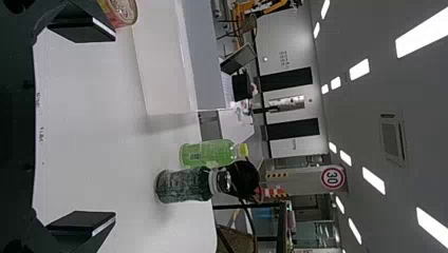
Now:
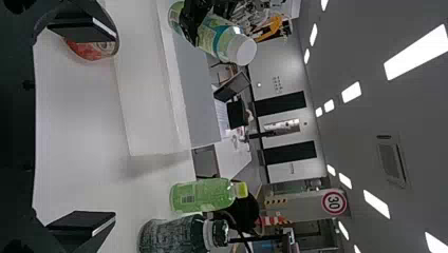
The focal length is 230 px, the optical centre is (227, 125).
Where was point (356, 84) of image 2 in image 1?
[365, 62]
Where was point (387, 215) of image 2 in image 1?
[382, 191]
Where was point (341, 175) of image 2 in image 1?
[342, 152]
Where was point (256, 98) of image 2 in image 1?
[262, 73]
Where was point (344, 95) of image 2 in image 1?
[352, 72]
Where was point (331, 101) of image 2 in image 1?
[338, 78]
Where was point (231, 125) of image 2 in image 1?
[236, 98]
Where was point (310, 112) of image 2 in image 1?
[316, 89]
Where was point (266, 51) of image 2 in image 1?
[275, 23]
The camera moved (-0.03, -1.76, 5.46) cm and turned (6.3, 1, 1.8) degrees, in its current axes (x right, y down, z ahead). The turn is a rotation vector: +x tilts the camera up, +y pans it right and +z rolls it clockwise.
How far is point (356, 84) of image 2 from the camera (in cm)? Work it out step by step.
Match in image 1: (365, 62)
Lens distortion: small
Without the rotation = (365, 62) rotated by (-6.3, -1, -1.8) degrees = (355, 85)
Shift in x = 355 - 356 = -1 px, too small to triangulate
Depth: about 456.5 cm
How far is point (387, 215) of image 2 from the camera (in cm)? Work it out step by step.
Match in image 1: (382, 191)
Lens distortion: small
Without the rotation = (382, 191) rotated by (-6.3, -1, -1.8) degrees = (384, 213)
Shift in x = 384 - 387 = -3 px, too small to triangulate
Depth: about 429.8 cm
